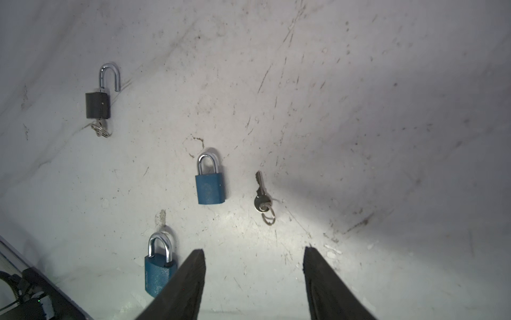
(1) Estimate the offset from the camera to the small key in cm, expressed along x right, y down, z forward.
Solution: (0.7, 3.3, 14.3)
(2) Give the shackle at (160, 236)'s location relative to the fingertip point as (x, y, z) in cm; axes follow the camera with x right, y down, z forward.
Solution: (-9.3, 2.7, 8.9)
